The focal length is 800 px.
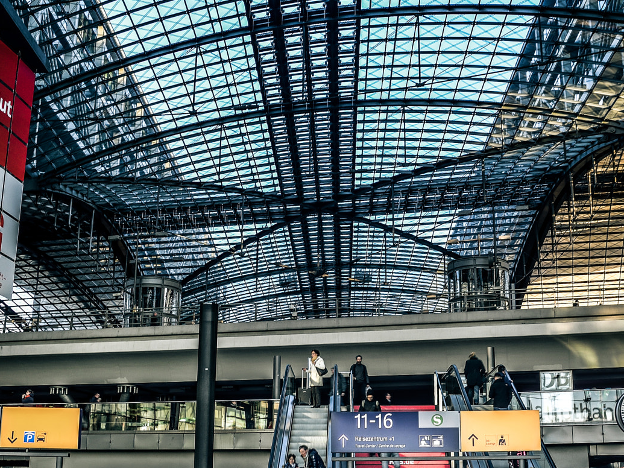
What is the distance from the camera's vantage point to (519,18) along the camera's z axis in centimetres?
3216

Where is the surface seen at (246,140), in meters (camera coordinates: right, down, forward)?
(-3.36, -4.82, 41.88)

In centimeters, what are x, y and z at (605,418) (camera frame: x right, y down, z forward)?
(767, 482, 2040)

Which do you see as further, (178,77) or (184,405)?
(178,77)

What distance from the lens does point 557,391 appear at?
20744 mm

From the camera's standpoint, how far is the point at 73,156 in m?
41.1

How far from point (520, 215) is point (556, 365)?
67.5 ft

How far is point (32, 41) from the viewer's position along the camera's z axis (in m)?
22.1

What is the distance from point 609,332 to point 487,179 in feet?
52.7

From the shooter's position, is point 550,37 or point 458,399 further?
point 550,37

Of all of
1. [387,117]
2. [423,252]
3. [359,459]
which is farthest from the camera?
[423,252]

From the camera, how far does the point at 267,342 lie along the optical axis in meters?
33.9

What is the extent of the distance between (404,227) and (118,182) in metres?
18.9

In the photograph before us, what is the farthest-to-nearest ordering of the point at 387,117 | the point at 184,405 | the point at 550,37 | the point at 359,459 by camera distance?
the point at 387,117, the point at 550,37, the point at 184,405, the point at 359,459

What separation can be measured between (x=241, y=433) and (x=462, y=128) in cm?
2314

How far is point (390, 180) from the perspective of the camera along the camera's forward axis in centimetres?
4457

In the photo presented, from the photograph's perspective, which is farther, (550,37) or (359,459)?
(550,37)

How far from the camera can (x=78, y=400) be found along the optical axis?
4472cm

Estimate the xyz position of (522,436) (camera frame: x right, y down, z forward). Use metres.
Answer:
(3.00, 2.90, 11.17)

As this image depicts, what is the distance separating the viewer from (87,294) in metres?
62.8

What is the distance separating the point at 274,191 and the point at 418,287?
75.1ft

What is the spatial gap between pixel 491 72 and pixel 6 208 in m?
23.4

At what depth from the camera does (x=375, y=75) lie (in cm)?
3677
